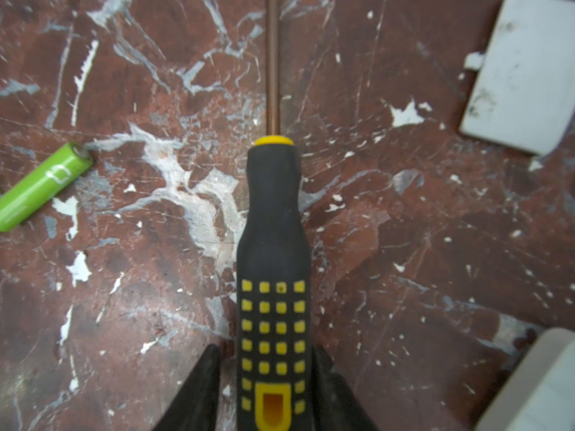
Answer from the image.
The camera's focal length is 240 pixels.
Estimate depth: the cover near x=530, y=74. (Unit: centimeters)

10 cm

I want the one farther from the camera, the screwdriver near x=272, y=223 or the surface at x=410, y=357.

The surface at x=410, y=357

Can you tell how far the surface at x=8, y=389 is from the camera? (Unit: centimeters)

9 cm

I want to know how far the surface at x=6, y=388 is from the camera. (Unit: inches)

4 in

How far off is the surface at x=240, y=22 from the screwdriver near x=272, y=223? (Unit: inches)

3 in

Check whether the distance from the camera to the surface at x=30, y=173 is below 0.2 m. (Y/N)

Y

